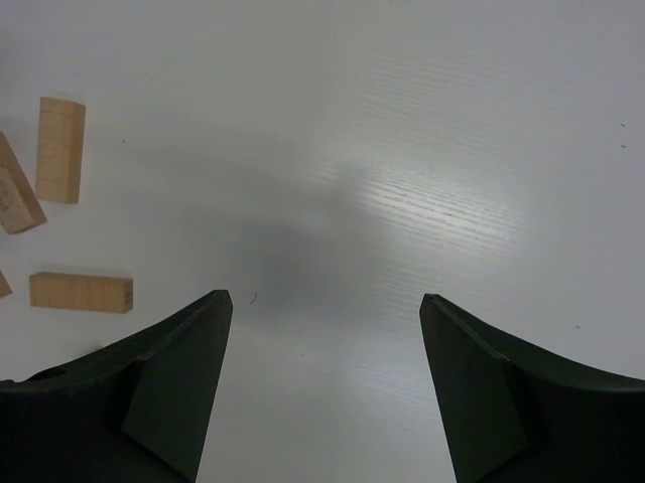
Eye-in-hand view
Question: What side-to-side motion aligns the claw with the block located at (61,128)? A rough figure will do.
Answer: From here, 19 cm left.

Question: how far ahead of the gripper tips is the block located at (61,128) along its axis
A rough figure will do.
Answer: 17 cm.

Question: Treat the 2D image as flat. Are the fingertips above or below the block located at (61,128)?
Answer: The fingertips appear below the block located at (61,128) in the 2D image.

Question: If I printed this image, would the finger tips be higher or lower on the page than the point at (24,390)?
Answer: The finger tips are higher in the image.

